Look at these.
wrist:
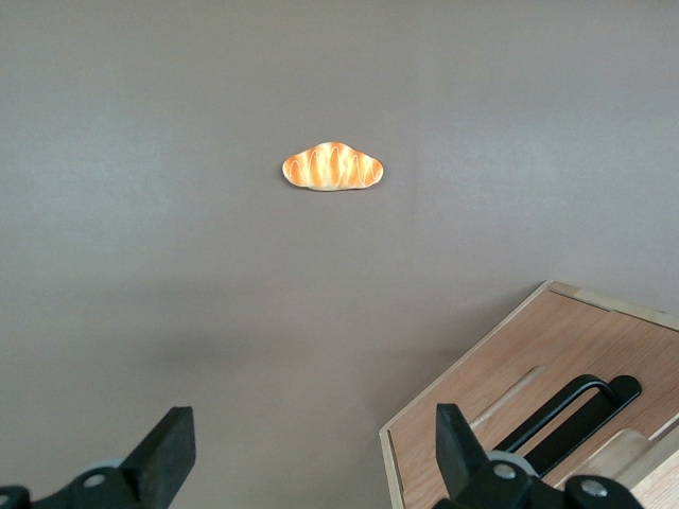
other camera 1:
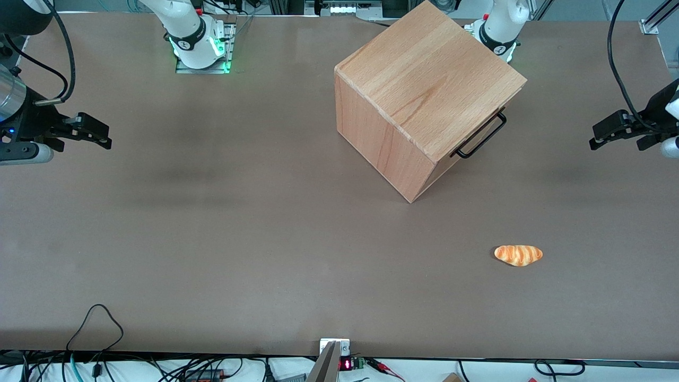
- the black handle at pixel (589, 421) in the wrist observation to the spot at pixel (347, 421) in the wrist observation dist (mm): 358
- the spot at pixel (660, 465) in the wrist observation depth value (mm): 299
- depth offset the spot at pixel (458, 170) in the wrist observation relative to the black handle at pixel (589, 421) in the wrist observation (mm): 228
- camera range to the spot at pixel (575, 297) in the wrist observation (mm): 517
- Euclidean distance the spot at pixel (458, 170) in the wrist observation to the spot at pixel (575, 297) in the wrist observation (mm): 229
